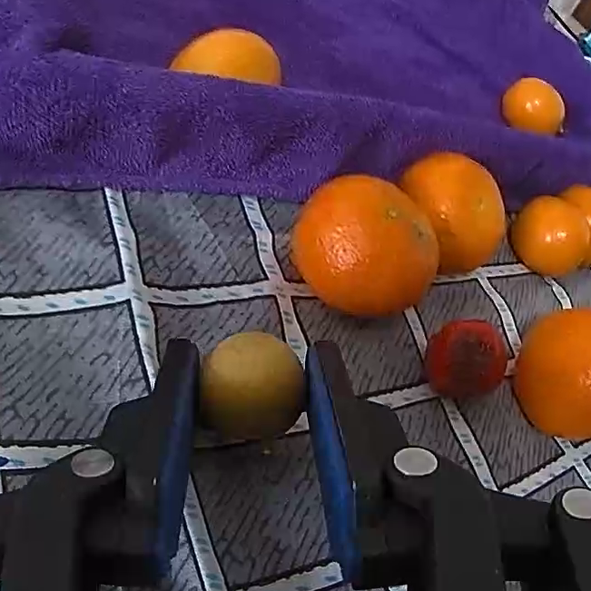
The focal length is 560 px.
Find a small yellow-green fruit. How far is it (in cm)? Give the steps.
Position in the image: (251, 384)
Opposite edges: (251, 441), (253, 330)
Apparent size = √((253 − 251)² + (441 − 330)²) = 111 px
True size ≈ 2.3 cm
Distance from the camera = focal length × true size / apparent size = 560 × 2.3 / 111 = 11.6 cm
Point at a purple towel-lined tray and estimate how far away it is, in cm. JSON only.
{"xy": [115, 130], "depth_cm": 14.0}
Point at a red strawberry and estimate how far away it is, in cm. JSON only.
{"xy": [467, 357], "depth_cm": 14.0}
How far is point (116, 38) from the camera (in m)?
0.194
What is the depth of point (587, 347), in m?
0.138
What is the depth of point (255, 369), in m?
0.108
